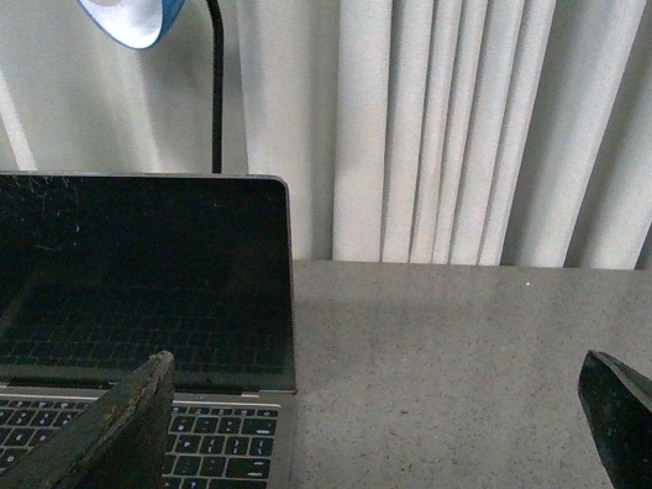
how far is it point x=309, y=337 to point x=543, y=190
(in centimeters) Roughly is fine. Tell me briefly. The segment joining point x=309, y=337 and point x=543, y=190 has a length of 34 centimeters.
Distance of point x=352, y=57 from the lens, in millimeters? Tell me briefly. Point x=352, y=57 lies at roughly 499 millimeters from the camera.
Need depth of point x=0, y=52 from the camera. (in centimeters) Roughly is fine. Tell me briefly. The distance from the camera to point x=0, y=52 is 51 centimeters.
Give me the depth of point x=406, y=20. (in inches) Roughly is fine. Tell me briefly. Point x=406, y=20 lies at roughly 19 inches from the camera.
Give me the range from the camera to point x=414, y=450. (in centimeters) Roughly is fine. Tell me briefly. Point x=414, y=450 lies at roughly 38 centimeters from the camera.
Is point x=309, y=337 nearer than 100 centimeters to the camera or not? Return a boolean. true
